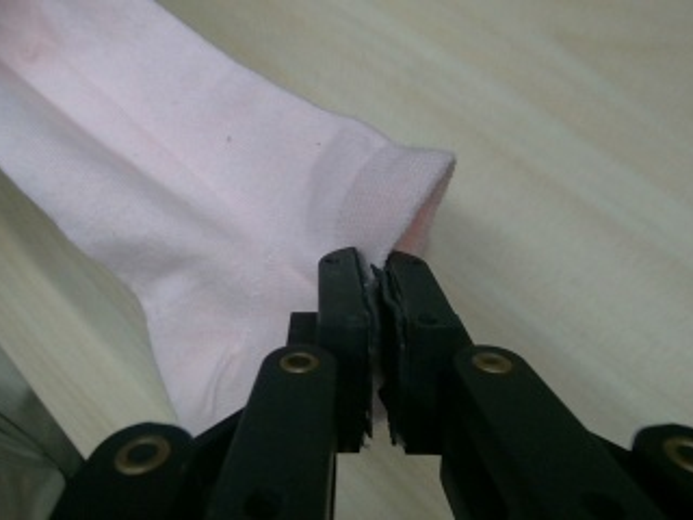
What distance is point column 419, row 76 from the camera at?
191 millimetres
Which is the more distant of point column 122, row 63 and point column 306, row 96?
Point column 306, row 96
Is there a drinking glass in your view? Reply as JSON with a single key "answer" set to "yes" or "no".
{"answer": "no"}
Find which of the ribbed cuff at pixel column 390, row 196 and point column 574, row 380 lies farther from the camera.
Point column 574, row 380
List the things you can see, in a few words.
Pale pink sock, light wood-grain tabletop, black gripper fingers
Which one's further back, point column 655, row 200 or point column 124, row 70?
Point column 655, row 200
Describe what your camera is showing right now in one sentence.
My black gripper fingers are at the open end of a pale pink sock lying on a light wood-grain surface.
